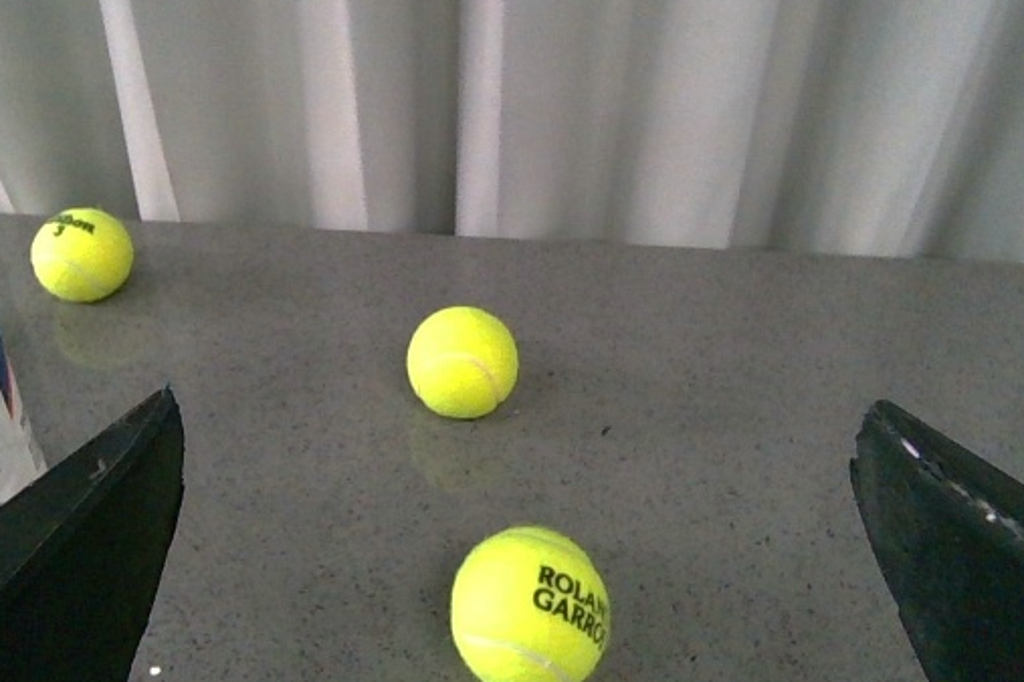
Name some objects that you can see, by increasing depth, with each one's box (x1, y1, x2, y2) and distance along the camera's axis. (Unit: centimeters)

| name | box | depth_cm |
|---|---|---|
| yellow tennis ball | [406, 307, 519, 420] | 46.7 |
| yellow tennis ball | [30, 208, 133, 303] | 57.2 |

